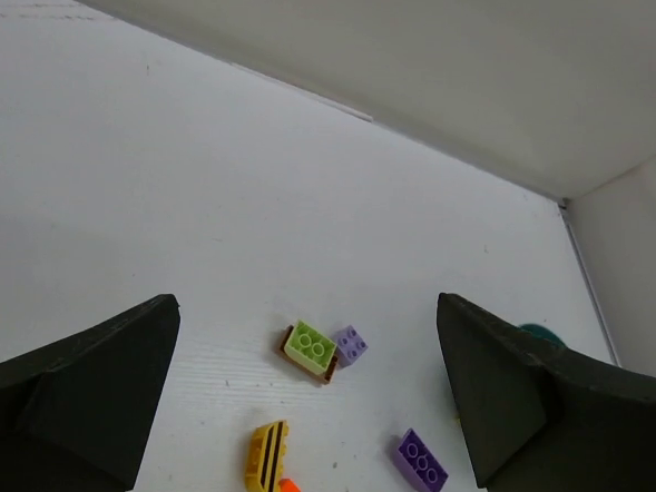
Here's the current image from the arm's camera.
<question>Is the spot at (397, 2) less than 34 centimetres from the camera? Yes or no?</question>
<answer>no</answer>
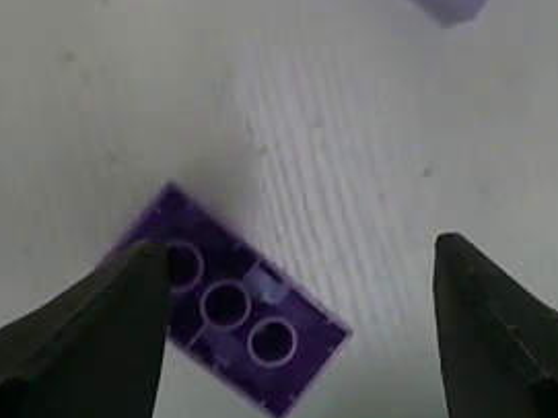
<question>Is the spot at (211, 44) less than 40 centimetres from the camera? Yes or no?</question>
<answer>yes</answer>
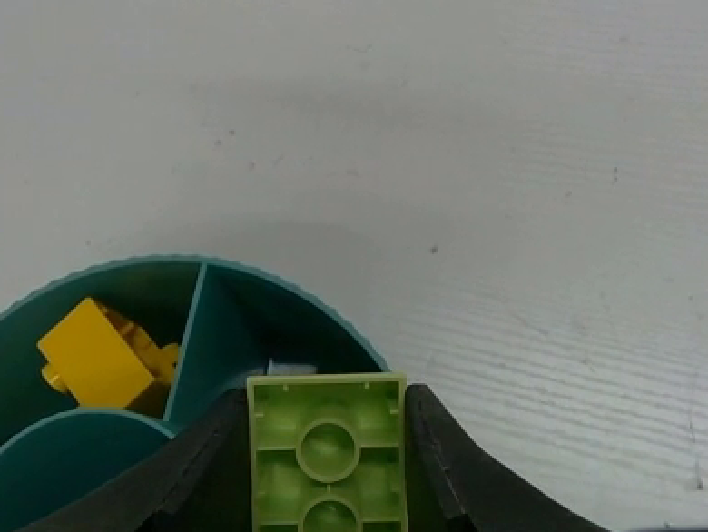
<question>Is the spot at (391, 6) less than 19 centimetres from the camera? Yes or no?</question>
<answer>no</answer>
